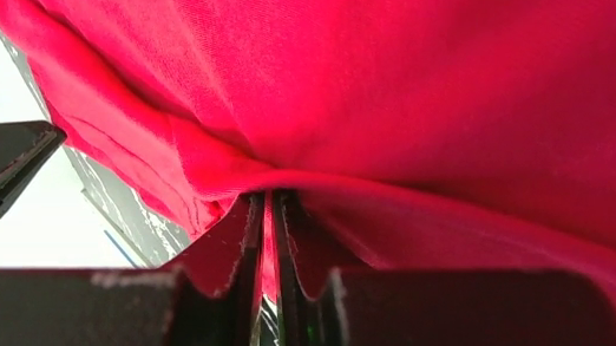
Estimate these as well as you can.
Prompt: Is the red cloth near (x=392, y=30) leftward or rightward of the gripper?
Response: Hmm, right.

